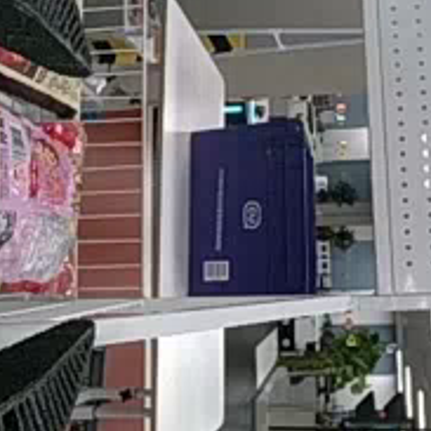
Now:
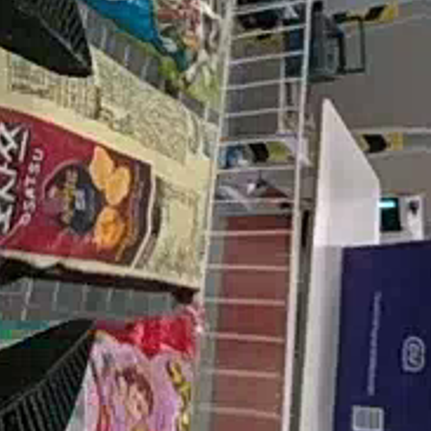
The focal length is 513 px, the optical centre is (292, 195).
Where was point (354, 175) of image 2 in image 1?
[198, 71]
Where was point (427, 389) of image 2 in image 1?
[263, 241]
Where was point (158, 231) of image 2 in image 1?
hidden
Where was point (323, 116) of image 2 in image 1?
[168, 14]
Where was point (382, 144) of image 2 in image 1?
[227, 45]
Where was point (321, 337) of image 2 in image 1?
[174, 207]
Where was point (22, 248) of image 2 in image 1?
out of view
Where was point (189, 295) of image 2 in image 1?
[69, 114]
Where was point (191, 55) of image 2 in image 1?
out of view
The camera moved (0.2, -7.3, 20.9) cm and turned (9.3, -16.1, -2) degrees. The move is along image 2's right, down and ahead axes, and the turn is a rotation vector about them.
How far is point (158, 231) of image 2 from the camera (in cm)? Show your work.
Match in image 1: hidden, so can't triangulate
Depth by eye ≈ 31.9 cm
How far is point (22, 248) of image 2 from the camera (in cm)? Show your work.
Match in image 1: out of view, so can't triangulate
Depth by eye ≈ 23.9 cm
